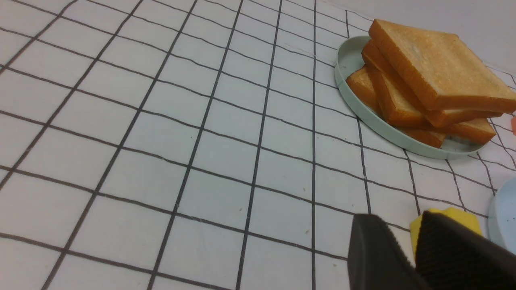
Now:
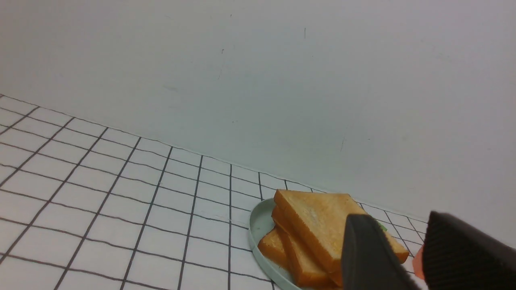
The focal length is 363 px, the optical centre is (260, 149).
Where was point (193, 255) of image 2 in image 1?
[277, 84]
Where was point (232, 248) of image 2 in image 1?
[316, 83]
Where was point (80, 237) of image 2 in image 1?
[165, 53]
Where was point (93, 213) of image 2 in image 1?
[175, 32]
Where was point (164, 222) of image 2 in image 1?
[247, 49]
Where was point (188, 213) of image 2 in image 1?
[271, 44]
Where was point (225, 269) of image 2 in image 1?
[310, 101]
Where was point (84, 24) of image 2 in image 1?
out of view
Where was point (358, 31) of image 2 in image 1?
out of view
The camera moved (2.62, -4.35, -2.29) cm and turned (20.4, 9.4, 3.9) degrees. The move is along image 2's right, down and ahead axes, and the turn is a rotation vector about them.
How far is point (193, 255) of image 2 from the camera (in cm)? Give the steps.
Match in image 1: (277, 84)
Lens distortion: small
Corrected for the turn = (277, 84) rotated by (-20.4, -9.4, -3.9) degrees = (217, 216)
Parallax in y = 216 - 255 = -39 px
Pixels from centre = 216 - 149 = 67 px
Depth = (focal length * move down - pixels from centre * move ahead) / parallax = (363 * (-4.35) - 67 * (-2.29)) / (-39) = (-1579.05 - (-153.43)) / (-39) = -1425.62 / (-39) = 36.6 cm
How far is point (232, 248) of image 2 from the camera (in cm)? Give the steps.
Match in image 1: (316, 83)
Lens distortion: small
Corrected for the turn = (316, 83) rotated by (-20.4, -9.4, -3.9) degrees = (255, 212)
Parallax in y = 212 - 248 = -36 px
Pixels from centre = 212 - 149 = 63 px
Depth = (focal length * move down - pixels from centre * move ahead) / parallax = (363 * (-4.35) - 63 * (-2.29)) / (-36) = (-1579.05 - (-144.27)) / (-36) = -1434.78 / (-36) = 39.9 cm
